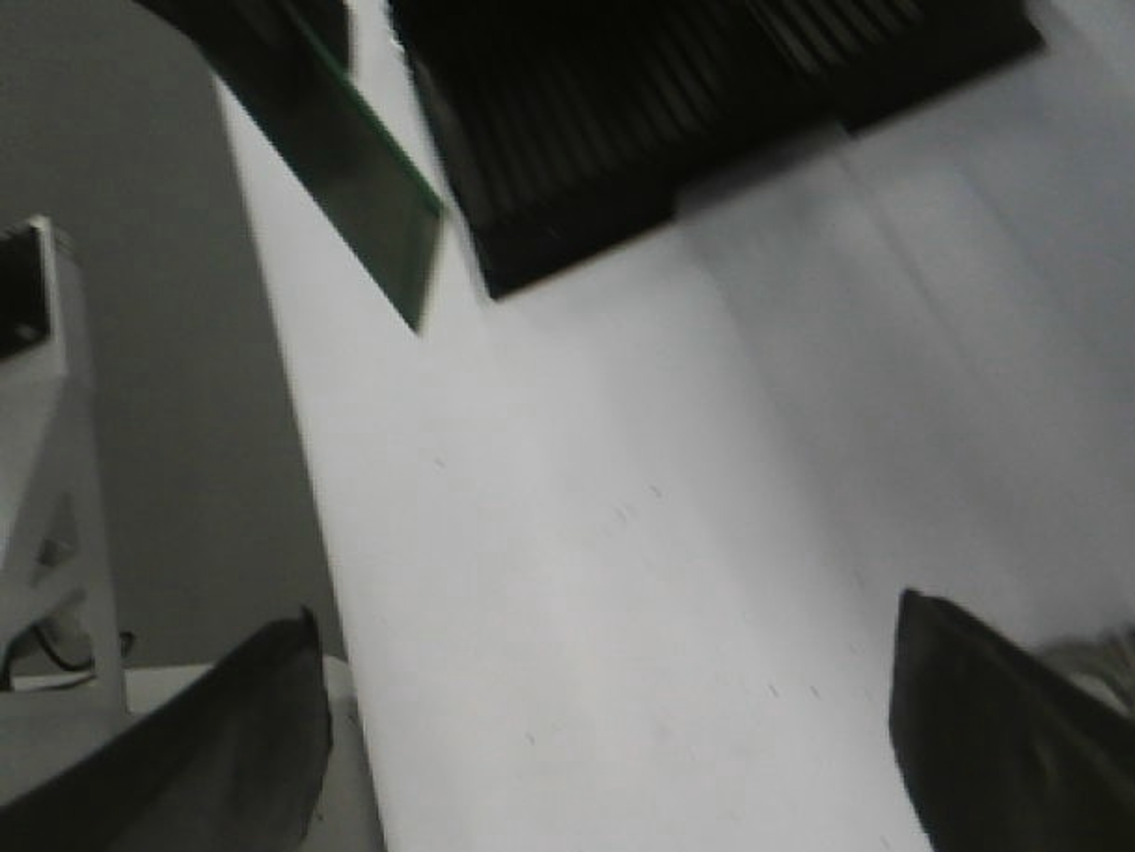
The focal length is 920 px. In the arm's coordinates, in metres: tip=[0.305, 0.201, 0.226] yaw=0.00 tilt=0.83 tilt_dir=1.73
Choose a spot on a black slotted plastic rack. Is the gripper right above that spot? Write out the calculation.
Black slotted plastic rack: at (573, 112)
Going straight down, the gripper lands at: (730, 803)
Gap right in the image ≈ -0.045 m
Gap up in the image ≈ 0.290 m
Image right, in the arm's axes = (cos(yaw), sin(yaw)) = (cos(0.00), sin(0.00)) = (1.000, 0.000)
Image up, in the arm's axes = (-sin(yaw), cos(yaw)) = (0.000, 1.000)
Move = gap right * image right + gap up * image up = -0.045 * (1.000, 0.000) + 0.290 * (0.000, 1.000) = (-0.045, 0.290) m
Target = tip + move = (0.305, 0.201) + (-0.045, 0.290) = (0.260, 0.491) m
Length of the move = sqrt((-0.045)^2 + 0.290^2) = 0.293 m
Lined up (within 0.02 m)? 0.293 >= 0.02, so no
